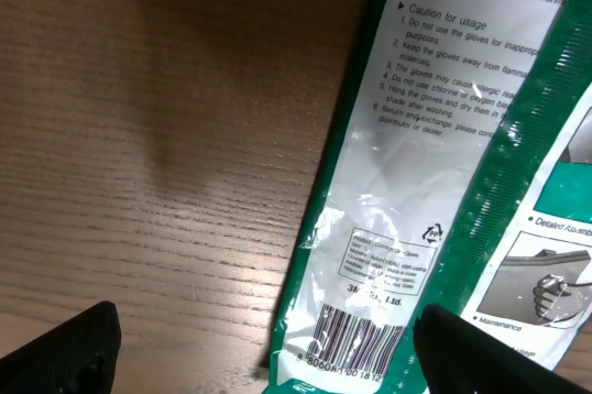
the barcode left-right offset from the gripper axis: right 1.5 inches
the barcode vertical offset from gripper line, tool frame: down 2.0 inches
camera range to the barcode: 6.0 inches
